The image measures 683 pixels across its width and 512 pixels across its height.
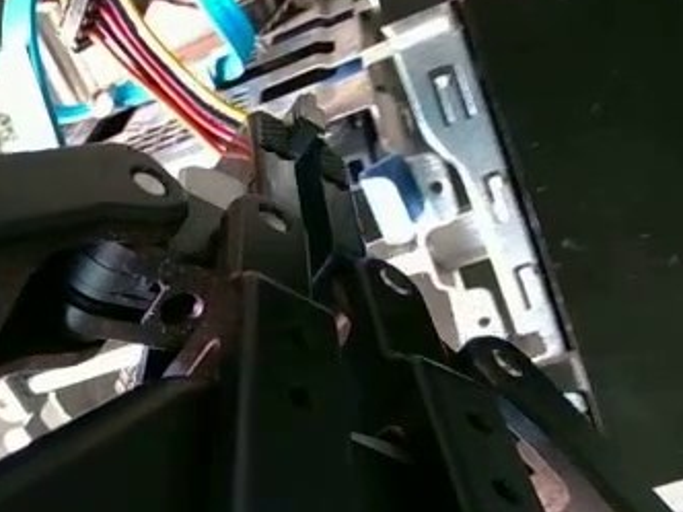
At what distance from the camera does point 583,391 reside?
187mm

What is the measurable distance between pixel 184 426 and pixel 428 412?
0.096 feet

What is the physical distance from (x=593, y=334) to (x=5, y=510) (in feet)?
0.446

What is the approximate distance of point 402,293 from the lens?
12.9 centimetres

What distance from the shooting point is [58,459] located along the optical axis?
0.070 metres

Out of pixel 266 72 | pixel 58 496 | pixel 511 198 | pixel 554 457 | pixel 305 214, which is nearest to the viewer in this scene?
pixel 58 496

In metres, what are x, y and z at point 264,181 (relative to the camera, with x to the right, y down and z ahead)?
(-0.013, -0.012, 0.134)

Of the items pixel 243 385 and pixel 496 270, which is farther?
pixel 496 270

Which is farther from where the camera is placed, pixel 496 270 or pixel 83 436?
pixel 496 270

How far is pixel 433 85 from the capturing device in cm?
15.3

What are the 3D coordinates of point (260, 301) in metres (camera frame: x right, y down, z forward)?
(-0.010, 0.005, 0.096)

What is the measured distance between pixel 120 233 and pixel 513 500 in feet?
0.185

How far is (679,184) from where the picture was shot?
0.522ft

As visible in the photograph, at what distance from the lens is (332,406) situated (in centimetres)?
8.7

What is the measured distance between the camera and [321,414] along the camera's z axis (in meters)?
0.085

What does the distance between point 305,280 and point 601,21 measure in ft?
0.235

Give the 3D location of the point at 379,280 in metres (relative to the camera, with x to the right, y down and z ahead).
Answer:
(0.006, 0.004, 0.128)

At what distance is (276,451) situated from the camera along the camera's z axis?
0.076m

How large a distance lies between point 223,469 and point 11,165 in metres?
0.049

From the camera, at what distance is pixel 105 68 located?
310 millimetres

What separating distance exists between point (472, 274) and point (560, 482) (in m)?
0.083

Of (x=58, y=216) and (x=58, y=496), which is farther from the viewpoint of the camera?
(x=58, y=216)

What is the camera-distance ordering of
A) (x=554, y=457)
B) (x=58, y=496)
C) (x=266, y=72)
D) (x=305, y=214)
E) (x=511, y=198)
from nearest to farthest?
(x=58, y=496) < (x=554, y=457) < (x=305, y=214) < (x=511, y=198) < (x=266, y=72)
